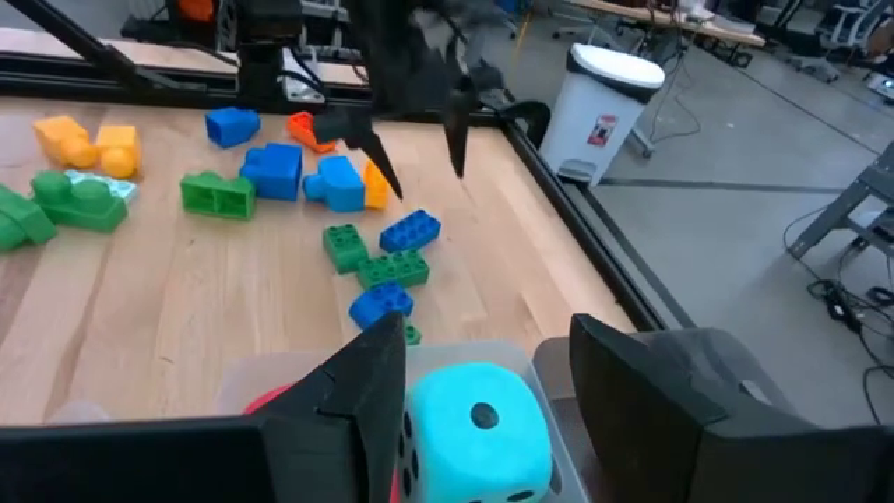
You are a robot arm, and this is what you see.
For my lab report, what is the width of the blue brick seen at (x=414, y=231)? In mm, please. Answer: 37 millimetres
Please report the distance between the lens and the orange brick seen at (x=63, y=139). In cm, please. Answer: 43.8 centimetres
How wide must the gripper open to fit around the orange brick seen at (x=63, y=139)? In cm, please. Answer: 4.3 centimetres
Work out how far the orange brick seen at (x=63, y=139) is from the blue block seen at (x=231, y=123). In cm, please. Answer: 15.6 centimetres
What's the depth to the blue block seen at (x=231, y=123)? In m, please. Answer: 0.522 metres
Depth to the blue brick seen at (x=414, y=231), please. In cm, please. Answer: 47.4 centimetres
